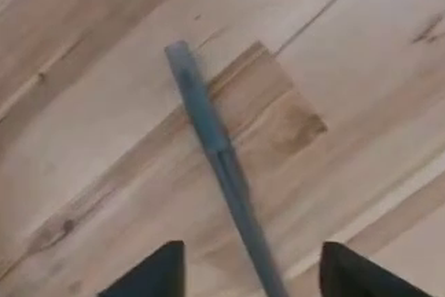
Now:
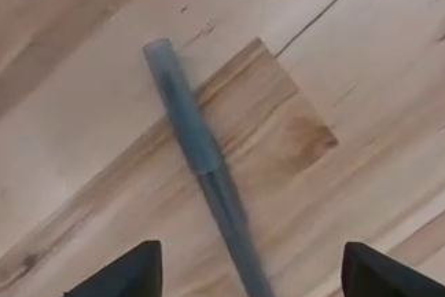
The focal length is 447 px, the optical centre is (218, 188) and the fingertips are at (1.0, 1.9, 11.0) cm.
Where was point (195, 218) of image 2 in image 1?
[206, 191]
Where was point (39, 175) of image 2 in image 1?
[77, 153]
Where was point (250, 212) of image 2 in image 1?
[253, 187]
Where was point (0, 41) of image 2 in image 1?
[49, 44]
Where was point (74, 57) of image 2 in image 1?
[109, 56]
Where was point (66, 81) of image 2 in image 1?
[102, 76]
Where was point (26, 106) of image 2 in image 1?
[69, 96]
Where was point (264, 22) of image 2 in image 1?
[264, 28]
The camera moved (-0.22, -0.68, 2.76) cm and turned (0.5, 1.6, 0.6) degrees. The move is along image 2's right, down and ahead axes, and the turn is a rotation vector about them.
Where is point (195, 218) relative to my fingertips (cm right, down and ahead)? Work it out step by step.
Same point in image 1: (206, 191)
Lens distortion: small
Without the rotation = (206, 191) rotated by (-0.5, -1.6, -0.6) degrees = (194, 195)
Disparity in y = 195 − 218 = -23 px
Pixels from centre = 195 − 188 = 7 px
Depth = (focal length × move down − pixels from centre × move ahead) ÷ disparity = (447 × (-0.68) − 7 × 2.76) ÷ (-23) = (-303.96 − 19.32) ÷ (-23) = -323.28 ÷ (-23) = 14.1 cm
Right of the camera = (x − centre x) × depth ÷ focal length = (195 − 218) × 14.1 ÷ 447 = -0.7 cm
Down from the camera = (y − centre y) × depth ÷ focal length = (218 − 188) × 14.1 ÷ 447 = 0.9 cm
Offset = (right, down, depth) − fingertips = (-0.7, 0.9, 14.1) − (1.0, 1.9, 11.0) = (-1.7, -1.0, 3.1) cm
Between the fingers? no
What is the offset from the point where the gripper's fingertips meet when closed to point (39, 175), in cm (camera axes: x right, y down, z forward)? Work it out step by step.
Same point in image 1: (77, 153)
Lens distortion: small
Without the rotation = (77, 153) rotated by (-0.5, -1.6, -0.6) degrees = (63, 158)
Disparity in x = 63 − 39 = 24 px
Pixels from centre = 63 − 218 = -155 px
Depth = (focal length × move right − pixels from centre × move ahead) ÷ disparity = (447 × (-0.22) − (-155) × 2.76) ÷ 24 = (-98.34 − (-427.8)) ÷ 24 = 329.46 ÷ 24 = 13.7 cm
Right of the camera = (x − centre x) × depth ÷ focal length = (39 − 218) × 13.7 ÷ 447 = -5.5 cm
Down from the camera = (y − centre y) × depth ÷ focal length = (175 − 188) × 13.7 ÷ 447 = -0.4 cm
Offset = (right, down, depth) − fingertips = (-5.5, -0.4, 13.7) − (1.0, 1.9, 11.0) = (-6.5, -2.3, 2.7) cm
Between the fingers? no
